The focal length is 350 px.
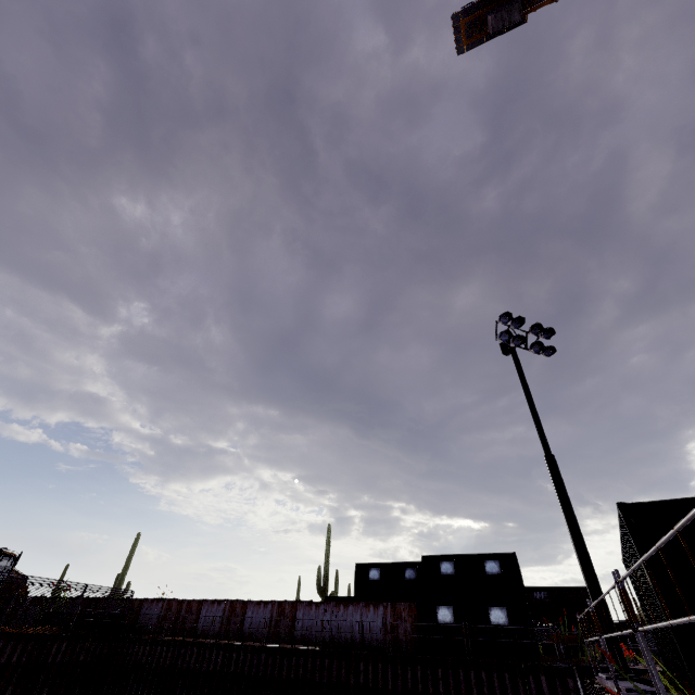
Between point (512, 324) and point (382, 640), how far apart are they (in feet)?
63.6

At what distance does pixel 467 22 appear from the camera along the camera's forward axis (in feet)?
112

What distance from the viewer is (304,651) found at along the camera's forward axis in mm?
19281

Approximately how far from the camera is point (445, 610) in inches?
782

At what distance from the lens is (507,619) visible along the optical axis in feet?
61.0

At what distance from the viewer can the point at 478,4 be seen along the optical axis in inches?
1309

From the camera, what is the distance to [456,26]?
3447 centimetres

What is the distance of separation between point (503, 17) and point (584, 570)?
1712 inches

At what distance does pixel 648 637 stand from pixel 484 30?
194 feet

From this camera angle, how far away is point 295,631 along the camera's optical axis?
22172mm

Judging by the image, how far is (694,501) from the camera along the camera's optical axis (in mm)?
5766

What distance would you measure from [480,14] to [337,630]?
5245cm

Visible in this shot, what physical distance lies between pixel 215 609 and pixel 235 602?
1654 mm

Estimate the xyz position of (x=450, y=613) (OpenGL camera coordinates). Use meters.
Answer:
(5.82, -15.07, -19.72)

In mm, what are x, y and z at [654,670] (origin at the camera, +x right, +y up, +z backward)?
(3535, -3722, -4004)

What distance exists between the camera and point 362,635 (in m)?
20.7

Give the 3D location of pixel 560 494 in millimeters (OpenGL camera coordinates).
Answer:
(6942, -4787, -11305)

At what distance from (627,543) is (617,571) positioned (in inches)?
132
